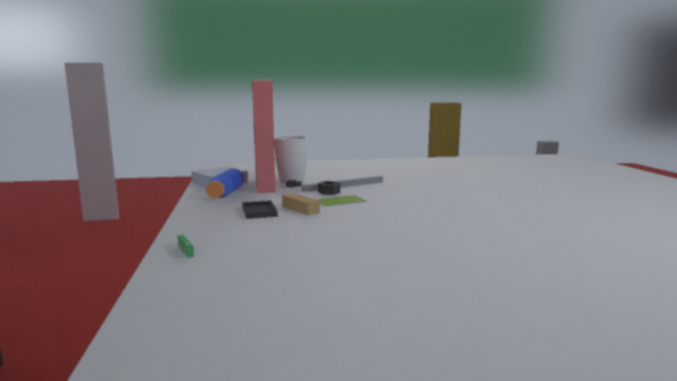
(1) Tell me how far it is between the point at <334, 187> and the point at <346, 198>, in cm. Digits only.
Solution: 4
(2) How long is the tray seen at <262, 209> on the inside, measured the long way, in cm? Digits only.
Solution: 7
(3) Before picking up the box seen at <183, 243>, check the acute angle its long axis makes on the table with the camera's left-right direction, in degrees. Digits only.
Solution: 59
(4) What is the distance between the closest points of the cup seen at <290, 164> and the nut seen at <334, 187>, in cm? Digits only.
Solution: 8
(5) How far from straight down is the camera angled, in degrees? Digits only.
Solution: 77
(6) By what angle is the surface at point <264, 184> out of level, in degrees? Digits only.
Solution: 90
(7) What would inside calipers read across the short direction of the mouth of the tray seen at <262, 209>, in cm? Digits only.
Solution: 5
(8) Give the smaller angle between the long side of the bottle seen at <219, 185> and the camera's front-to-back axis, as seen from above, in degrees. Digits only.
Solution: 8
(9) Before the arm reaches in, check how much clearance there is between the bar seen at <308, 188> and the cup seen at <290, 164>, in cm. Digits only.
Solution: 6
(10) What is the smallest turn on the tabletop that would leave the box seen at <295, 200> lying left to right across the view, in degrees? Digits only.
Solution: 47
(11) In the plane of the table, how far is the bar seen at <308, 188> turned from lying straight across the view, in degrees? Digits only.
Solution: 29
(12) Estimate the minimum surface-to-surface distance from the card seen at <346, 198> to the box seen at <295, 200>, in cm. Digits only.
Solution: 3
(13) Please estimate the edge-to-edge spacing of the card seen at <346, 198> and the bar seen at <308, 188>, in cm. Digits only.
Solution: 6
